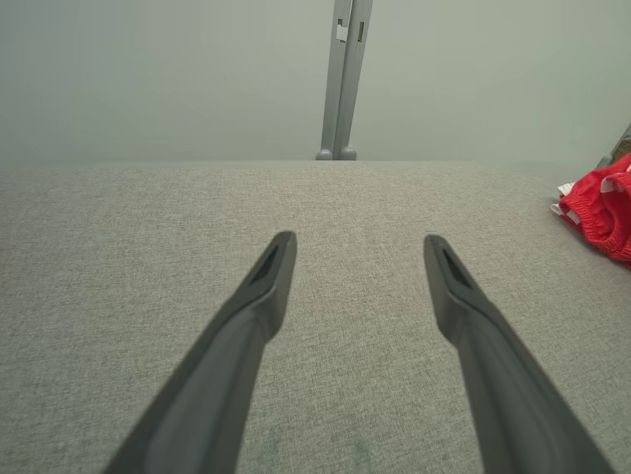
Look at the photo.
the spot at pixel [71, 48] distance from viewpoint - 44.9 cm
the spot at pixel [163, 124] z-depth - 57.0 cm
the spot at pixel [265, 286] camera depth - 8.8 cm
